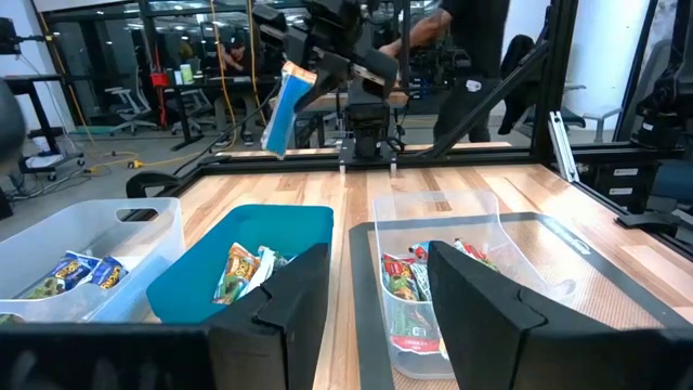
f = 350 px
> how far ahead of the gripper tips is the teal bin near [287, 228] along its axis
11.9 inches
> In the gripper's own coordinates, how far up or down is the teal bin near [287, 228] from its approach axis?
5.1 inches down
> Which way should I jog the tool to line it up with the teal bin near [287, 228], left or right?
Left
